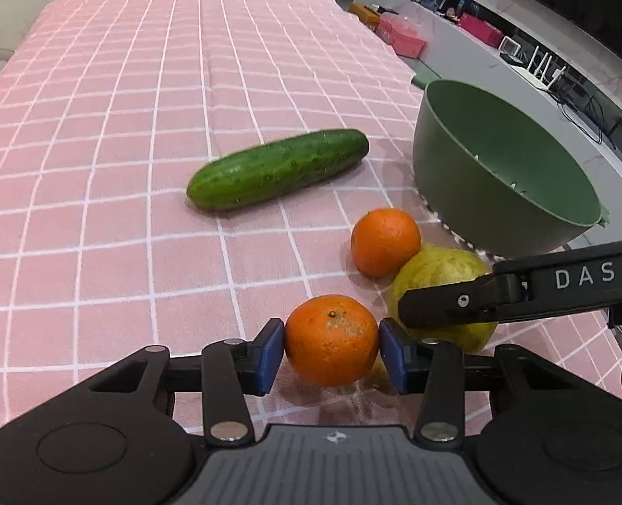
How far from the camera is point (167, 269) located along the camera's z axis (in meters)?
0.205

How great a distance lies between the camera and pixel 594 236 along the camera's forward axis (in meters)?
1.137

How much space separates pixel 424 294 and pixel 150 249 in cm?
16.2

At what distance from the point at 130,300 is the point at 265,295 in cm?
8.0

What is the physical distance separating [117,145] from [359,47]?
450mm

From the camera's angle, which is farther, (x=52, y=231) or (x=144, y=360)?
(x=52, y=231)

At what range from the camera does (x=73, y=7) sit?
442mm

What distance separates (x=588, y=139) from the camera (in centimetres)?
108.8

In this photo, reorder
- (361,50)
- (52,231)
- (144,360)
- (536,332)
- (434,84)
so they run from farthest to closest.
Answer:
(361,50) > (434,84) > (536,332) > (52,231) > (144,360)

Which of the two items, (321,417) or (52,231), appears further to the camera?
(52,231)

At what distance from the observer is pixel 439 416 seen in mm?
65

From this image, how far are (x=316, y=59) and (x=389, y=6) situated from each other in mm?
2152

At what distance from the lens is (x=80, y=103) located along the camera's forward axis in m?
0.279

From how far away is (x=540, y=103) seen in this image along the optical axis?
4.120 feet

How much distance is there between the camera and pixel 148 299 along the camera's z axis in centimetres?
19.1

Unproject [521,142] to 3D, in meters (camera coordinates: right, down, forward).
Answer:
(0.234, -0.123, 0.340)

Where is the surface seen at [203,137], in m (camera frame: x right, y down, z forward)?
(-0.092, -0.097, 0.287)

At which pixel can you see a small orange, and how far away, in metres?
[331,339], 0.136 metres
